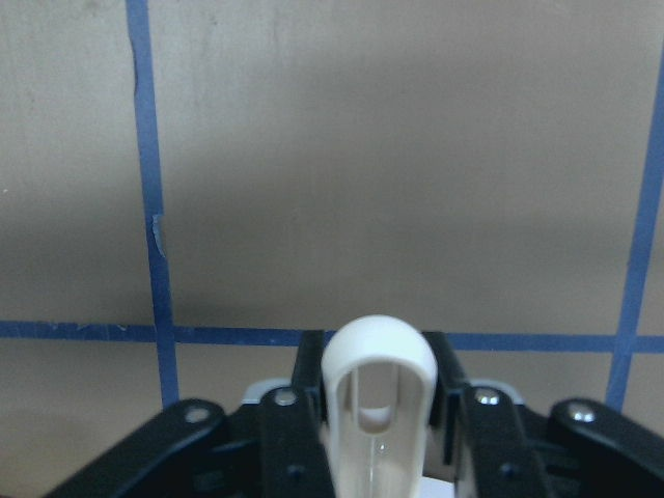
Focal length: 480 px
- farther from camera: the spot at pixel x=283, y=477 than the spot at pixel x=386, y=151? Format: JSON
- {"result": false}
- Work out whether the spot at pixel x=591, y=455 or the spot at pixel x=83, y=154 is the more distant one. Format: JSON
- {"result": "spot at pixel x=83, y=154"}
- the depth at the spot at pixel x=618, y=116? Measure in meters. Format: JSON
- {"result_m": 0.221}
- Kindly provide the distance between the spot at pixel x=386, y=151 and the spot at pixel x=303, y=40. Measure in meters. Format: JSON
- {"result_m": 0.064}
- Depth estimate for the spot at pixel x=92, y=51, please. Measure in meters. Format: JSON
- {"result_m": 0.227}
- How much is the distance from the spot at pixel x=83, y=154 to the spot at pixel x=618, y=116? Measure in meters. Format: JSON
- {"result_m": 0.257}
